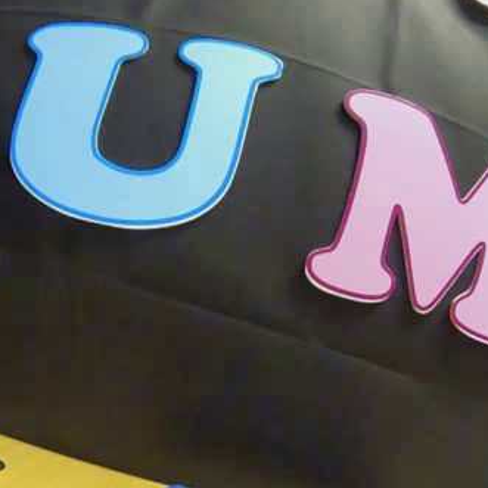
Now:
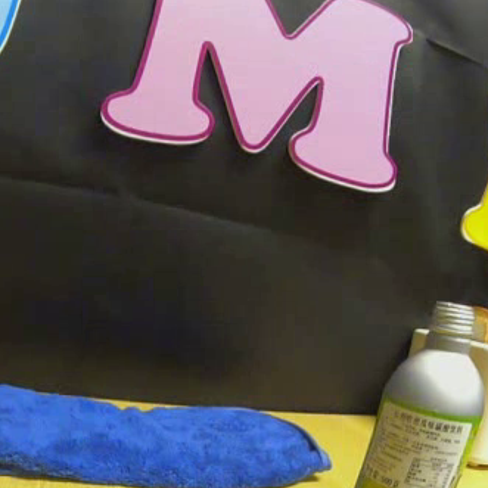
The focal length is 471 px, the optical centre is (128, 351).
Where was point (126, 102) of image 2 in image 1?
[326, 259]
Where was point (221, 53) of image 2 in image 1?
[408, 217]
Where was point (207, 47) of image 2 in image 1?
[397, 210]
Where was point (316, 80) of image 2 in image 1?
[480, 245]
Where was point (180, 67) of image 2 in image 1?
[374, 228]
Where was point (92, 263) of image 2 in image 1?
[276, 391]
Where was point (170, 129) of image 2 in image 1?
[359, 287]
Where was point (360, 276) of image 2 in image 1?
[486, 419]
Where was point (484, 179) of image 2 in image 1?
out of view
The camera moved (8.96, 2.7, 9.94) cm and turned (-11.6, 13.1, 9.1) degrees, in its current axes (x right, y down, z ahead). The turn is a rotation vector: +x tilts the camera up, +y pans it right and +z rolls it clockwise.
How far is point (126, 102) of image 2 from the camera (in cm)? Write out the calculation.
Match in image 1: (326, 259)
Lens distortion: too large to triangulate
Depth by eye ≈ 43.1 cm
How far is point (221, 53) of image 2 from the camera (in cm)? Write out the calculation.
Match in image 1: (408, 217)
Lens distortion: too large to triangulate
Depth by eye ≈ 41.5 cm
